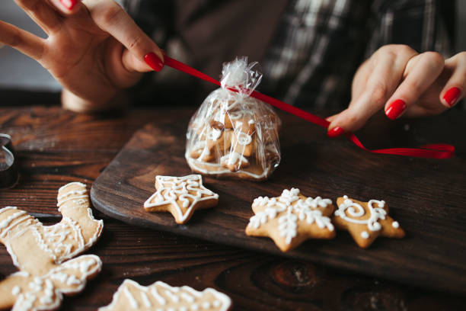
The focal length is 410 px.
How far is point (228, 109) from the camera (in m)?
0.38
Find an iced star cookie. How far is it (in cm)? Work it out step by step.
Location: (291, 219)
Endpoints: (249, 220), (329, 218)
Size in the image = √((329 − 249)² + (220 − 218)²) = 80 px
True size ≈ 6.2 cm
Distance = focal length × true size / size in the image = 410 × 6.2 / 80 = 31.8 cm
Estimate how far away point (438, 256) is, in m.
0.30
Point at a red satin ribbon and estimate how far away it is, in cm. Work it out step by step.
Location: (324, 123)
Endpoints: (164, 62), (448, 158)
Size in the image = √((448 − 164)² + (158 − 62)²) = 300 px
True size ≈ 29.2 cm
Distance = focal length × true size / size in the image = 410 × 29.2 / 300 = 39.9 cm
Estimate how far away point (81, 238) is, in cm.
32.2
